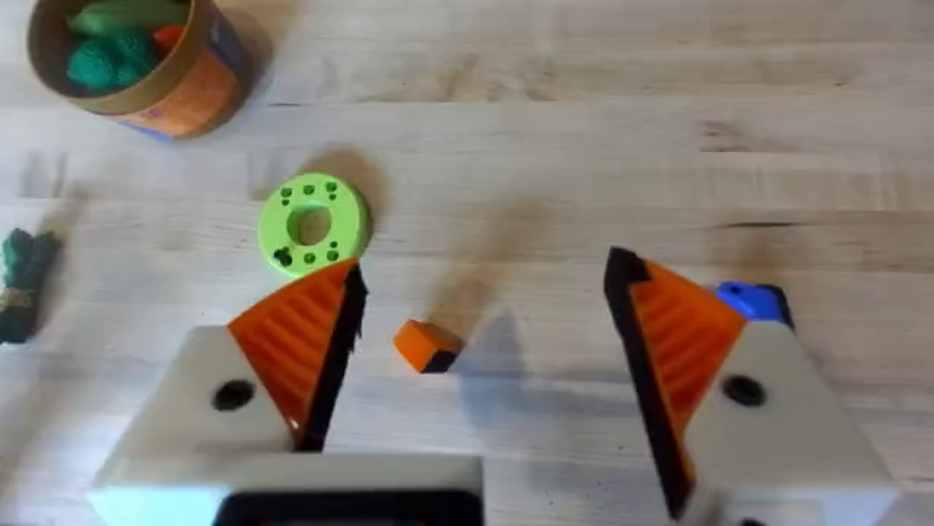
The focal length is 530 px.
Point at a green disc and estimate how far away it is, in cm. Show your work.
Location: (313, 192)
Edge pixels: (259, 240), (362, 203)
Span in the image = √((362 - 259)² + (240 - 203)²) = 109 px
Physical span ≈ 9.1 cm
Distance = focal length × physical span / span in the image = 530 × 9.1 / 109 = 44.2 cm
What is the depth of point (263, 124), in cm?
49.4
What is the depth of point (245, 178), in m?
0.482
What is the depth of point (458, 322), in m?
0.421
